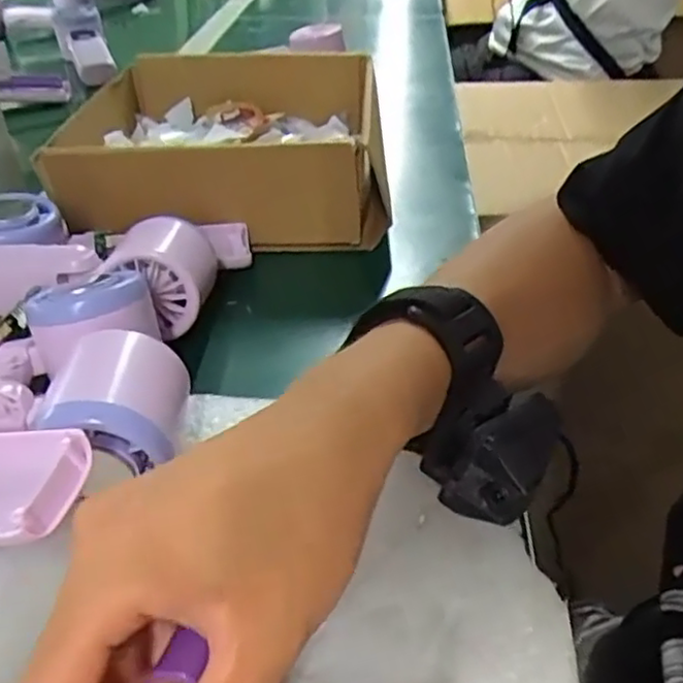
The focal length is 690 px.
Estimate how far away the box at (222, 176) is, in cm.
53.5
